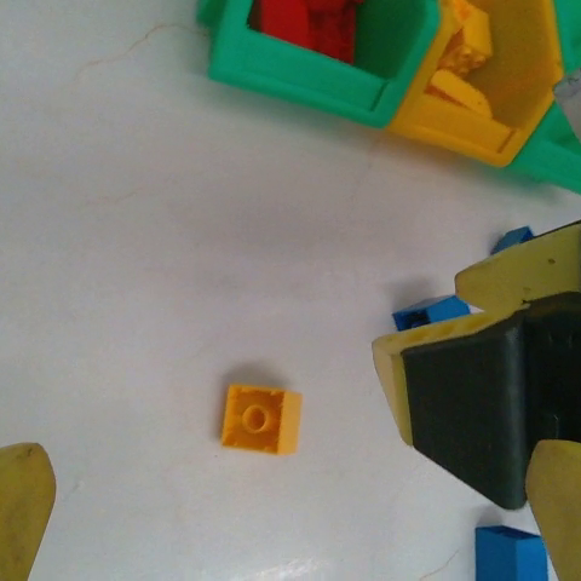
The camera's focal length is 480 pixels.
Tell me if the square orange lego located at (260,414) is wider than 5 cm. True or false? False.
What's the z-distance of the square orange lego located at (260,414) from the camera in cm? 24.1
